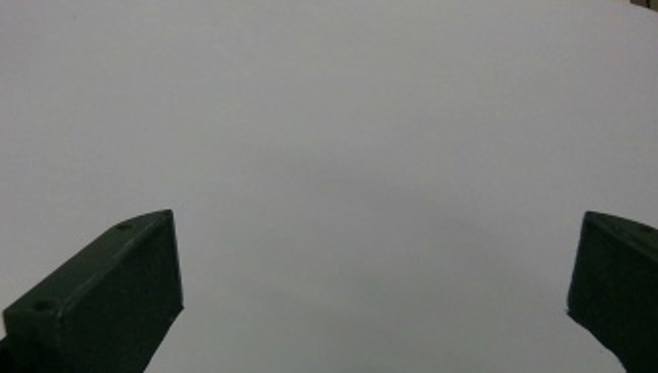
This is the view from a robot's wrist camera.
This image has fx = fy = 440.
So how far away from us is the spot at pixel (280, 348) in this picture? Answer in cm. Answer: Approximately 14.3 centimetres.
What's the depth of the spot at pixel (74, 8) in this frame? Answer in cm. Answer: Approximately 26.0 centimetres.
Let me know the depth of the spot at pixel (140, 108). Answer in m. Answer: Approximately 0.210 metres.
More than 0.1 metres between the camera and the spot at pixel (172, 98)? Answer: Yes.
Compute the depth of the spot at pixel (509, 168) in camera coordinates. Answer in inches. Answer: Approximately 8.1 inches.
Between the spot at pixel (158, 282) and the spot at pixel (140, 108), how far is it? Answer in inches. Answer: Approximately 6.0 inches.
